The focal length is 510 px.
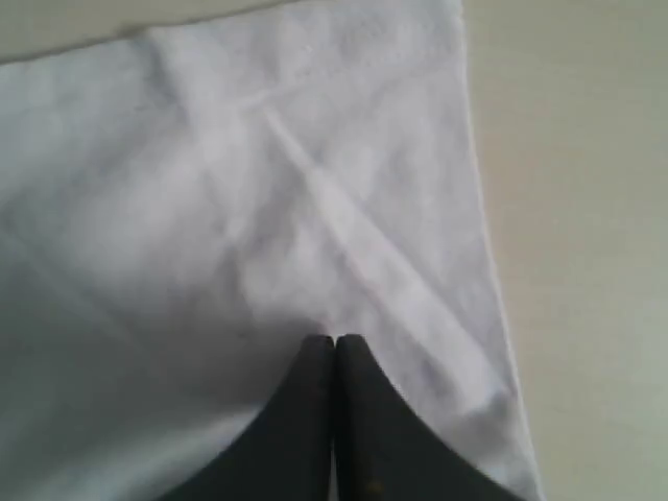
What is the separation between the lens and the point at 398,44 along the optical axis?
0.135 meters

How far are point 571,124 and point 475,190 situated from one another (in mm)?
31

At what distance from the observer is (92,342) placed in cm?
13.1

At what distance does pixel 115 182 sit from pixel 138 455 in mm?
69

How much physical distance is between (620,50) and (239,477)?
139 mm

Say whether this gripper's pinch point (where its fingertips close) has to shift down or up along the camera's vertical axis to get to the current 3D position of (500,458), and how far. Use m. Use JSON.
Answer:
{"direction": "down", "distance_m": 0.025}

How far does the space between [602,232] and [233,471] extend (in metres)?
0.114

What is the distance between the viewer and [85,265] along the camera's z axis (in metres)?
0.132

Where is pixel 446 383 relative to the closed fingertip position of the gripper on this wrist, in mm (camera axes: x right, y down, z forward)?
(28, 6, 15)

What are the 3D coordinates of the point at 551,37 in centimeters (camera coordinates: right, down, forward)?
(5.8, -5.1, 13.8)

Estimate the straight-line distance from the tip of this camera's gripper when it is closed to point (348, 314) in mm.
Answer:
18

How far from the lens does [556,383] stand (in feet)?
0.443

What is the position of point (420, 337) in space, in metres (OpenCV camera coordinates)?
(0.023, 0.028, 0.135)

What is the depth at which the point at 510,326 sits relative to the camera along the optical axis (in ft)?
0.445

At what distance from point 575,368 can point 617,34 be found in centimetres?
8.9

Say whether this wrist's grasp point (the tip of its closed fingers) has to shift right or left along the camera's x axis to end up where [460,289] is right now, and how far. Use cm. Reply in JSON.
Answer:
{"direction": "right", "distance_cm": 3.2}

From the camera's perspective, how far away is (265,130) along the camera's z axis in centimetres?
13.4

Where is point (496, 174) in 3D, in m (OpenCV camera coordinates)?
(0.043, -0.015, 0.137)

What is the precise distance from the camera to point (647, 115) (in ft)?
0.452

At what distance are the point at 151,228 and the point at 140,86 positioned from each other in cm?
3.7

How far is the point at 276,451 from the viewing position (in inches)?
2.82

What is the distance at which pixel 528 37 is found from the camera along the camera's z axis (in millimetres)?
138
